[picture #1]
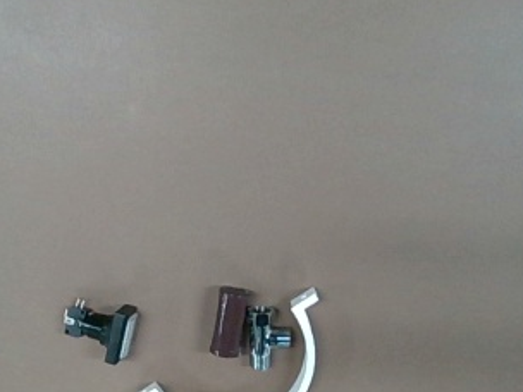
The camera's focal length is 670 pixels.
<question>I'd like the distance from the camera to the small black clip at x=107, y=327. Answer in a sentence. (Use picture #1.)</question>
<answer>The small black clip at x=107, y=327 sits about 59.2 cm away.</answer>
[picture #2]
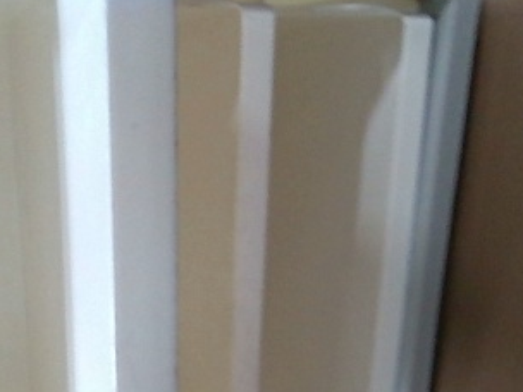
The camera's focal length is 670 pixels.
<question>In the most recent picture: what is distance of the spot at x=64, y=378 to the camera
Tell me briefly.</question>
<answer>Roughly 26.5 cm.</answer>
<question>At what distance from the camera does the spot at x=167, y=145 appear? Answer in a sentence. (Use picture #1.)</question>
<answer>The spot at x=167, y=145 sits about 59.9 cm away.</answer>
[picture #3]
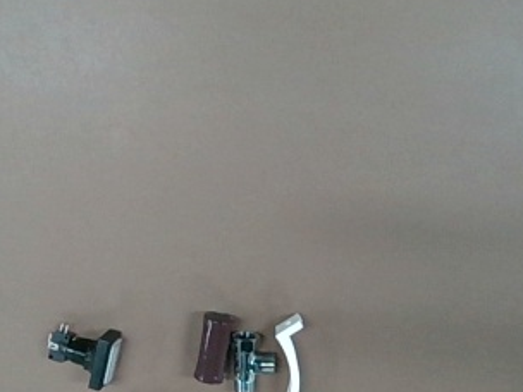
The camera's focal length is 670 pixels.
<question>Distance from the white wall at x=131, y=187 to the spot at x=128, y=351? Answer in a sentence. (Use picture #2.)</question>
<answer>They're about 2.9 cm apart.</answer>
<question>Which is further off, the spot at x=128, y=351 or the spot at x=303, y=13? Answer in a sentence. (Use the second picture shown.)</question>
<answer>The spot at x=303, y=13 lies farther out.</answer>
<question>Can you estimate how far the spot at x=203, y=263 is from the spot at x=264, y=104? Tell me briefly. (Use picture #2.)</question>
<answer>Best guess: 6.3 cm.</answer>
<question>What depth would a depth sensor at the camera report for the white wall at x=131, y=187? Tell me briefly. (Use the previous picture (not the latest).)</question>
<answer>Maybe 11.0 cm.</answer>
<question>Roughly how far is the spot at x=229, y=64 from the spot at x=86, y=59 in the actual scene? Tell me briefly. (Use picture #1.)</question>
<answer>About 12.5 cm, straight-line.</answer>
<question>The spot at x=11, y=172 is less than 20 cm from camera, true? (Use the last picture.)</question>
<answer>Nope.</answer>
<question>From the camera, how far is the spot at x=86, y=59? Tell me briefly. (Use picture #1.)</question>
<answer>Approximately 58.7 cm.</answer>
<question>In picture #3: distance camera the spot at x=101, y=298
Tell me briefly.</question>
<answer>60.2 cm from the camera.</answer>
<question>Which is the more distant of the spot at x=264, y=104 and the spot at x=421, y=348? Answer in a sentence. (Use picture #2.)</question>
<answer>That's the spot at x=421, y=348.</answer>
